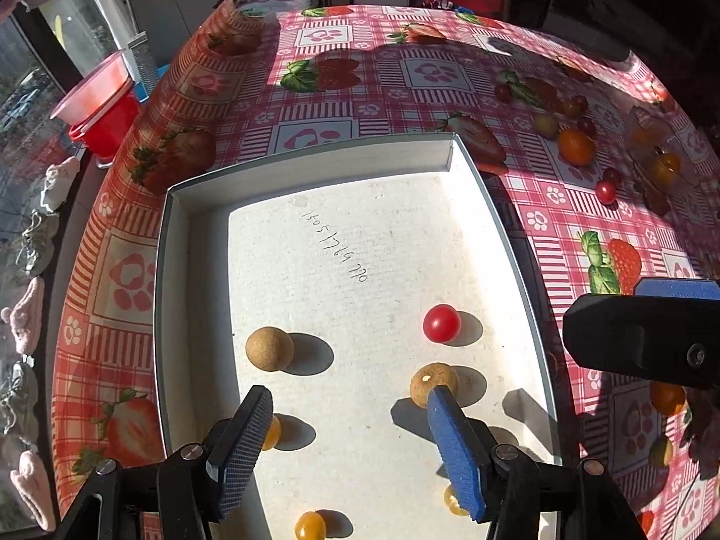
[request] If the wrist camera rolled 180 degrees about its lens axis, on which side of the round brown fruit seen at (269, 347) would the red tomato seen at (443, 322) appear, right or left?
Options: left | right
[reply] left
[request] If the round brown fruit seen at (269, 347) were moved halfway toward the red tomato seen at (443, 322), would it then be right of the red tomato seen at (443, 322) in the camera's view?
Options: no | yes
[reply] no
